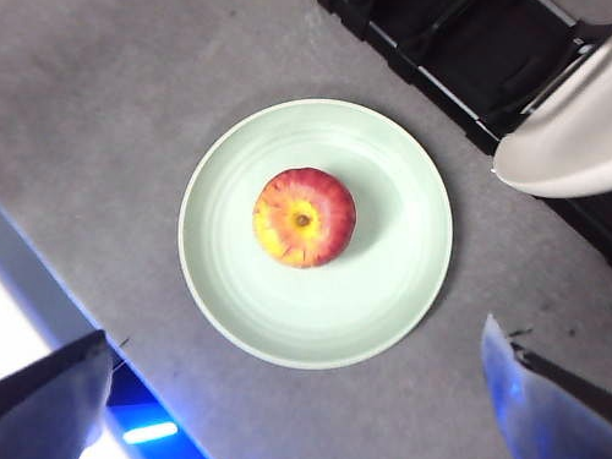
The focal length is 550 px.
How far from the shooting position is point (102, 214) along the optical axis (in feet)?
1.439

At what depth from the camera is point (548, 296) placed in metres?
0.404

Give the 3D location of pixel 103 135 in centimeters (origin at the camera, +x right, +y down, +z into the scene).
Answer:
(-16.5, -7.7, 45.0)

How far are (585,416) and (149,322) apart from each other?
37.4cm

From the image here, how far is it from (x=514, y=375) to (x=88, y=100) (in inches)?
17.09

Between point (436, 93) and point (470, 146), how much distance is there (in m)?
0.048

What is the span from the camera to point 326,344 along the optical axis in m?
0.398

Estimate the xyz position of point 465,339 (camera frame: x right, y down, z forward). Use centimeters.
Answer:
(11.7, 8.1, 40.3)

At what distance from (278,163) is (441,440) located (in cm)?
23.7

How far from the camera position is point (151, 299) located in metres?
0.425

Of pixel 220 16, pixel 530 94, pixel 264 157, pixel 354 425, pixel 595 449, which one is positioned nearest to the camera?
pixel 595 449

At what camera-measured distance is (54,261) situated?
0.434 metres

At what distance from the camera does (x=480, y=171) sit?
0.424 metres

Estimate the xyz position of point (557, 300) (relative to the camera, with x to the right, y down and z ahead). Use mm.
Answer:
(182, 52, 403)

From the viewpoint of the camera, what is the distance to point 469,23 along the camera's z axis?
0.435m

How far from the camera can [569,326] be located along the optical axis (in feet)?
1.308

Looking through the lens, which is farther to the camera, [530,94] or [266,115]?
[266,115]

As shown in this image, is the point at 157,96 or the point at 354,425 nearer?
the point at 354,425

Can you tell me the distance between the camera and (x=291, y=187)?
1.180ft

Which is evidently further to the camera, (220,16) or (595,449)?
(220,16)

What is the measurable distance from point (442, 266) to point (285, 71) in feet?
0.655

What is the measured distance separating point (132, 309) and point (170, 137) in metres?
0.140

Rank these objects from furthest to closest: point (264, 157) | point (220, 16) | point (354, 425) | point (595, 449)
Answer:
point (220, 16) → point (264, 157) → point (354, 425) → point (595, 449)
